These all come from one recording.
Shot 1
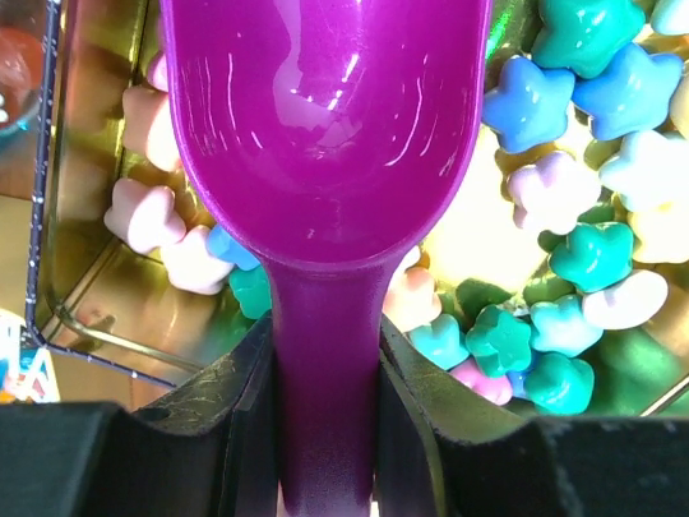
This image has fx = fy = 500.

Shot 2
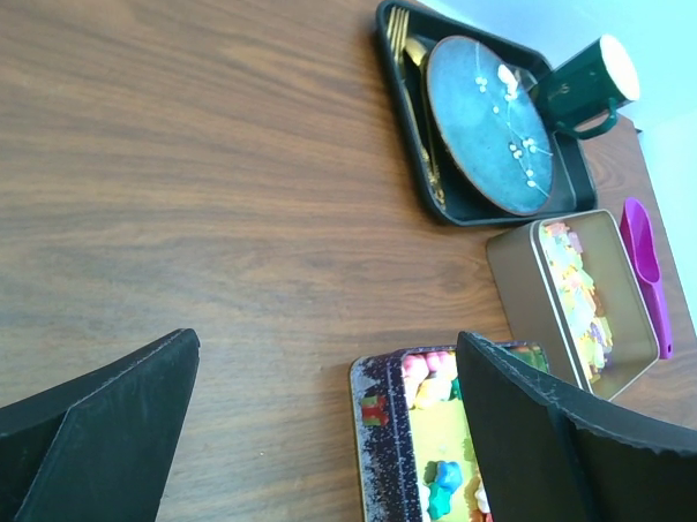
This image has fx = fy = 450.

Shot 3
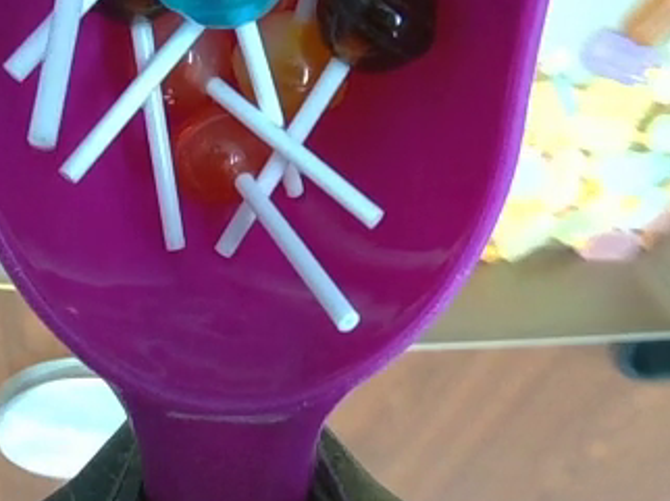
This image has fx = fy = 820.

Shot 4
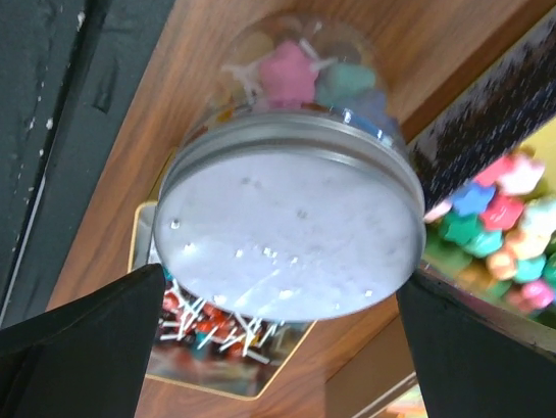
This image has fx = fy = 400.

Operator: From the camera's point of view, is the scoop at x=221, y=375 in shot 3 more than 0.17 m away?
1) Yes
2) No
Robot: 2
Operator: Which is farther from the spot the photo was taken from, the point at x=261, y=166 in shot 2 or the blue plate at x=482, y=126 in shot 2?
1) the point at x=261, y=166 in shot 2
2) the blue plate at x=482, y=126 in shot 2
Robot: 2
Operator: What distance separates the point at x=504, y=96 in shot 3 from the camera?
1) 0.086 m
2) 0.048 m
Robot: 1
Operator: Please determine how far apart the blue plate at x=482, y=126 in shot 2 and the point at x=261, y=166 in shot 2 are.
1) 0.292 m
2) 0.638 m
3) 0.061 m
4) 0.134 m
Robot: 1
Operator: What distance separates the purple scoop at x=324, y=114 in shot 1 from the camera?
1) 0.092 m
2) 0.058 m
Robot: 1
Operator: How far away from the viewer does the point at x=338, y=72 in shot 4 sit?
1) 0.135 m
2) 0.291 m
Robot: 1
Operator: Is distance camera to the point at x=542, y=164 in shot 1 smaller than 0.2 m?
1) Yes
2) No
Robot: 1
